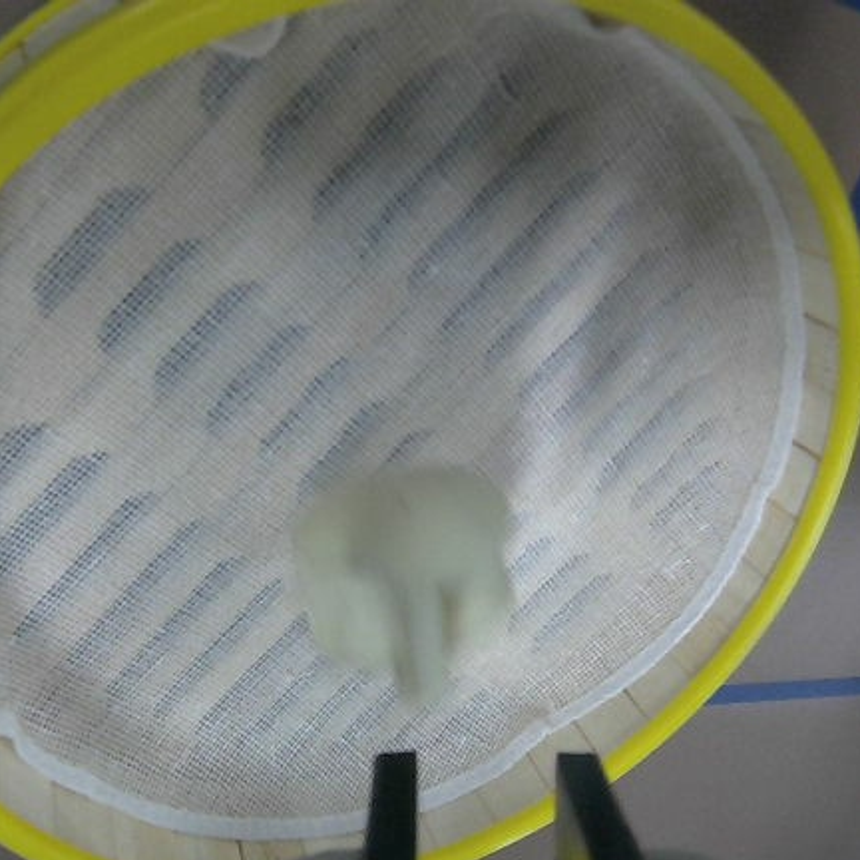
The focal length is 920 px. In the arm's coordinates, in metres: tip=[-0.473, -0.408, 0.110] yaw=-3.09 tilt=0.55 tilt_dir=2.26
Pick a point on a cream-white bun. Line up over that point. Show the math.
Cream-white bun: at (409, 570)
Where the gripper would land: (364, 577)
Gap right in the picture ~ 0.011 m
Gap up in the picture ~ 0.000 m
Picture right, in the arm's axes = (cos(yaw), sin(yaw)) = (cos(-3.09), sin(-3.09)) = (-0.999, -0.052)
Picture up, in the arm's axes = (-sin(yaw), cos(yaw)) = (0.052, -0.999)
Move = gap right * picture right + gap up * picture up = 0.011 * (-0.999, -0.052) + 0.000 * (0.052, -0.999) = (-0.011, -0.001) m
Target = tip + move = (-0.473, -0.408) + (-0.011, -0.001) = (-0.484, -0.409) m
Distance to move = sqrt((-0.011)**2 + (-0.001)**2) = 0.011 m
Lined up already (within 0.02 m)? 0.011 < 0.02, so yes
